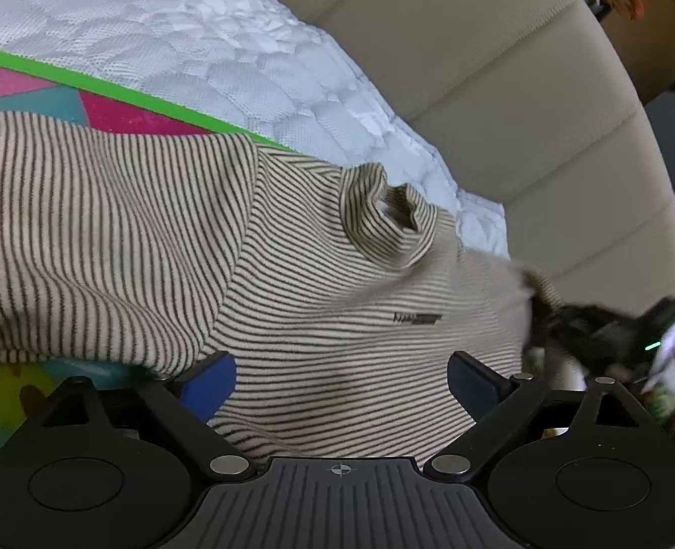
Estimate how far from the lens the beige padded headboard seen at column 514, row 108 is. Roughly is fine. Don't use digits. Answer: Sixteen inches
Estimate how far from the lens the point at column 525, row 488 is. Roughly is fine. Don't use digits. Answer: Two inches
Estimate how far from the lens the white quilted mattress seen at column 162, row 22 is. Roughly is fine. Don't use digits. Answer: Eight inches
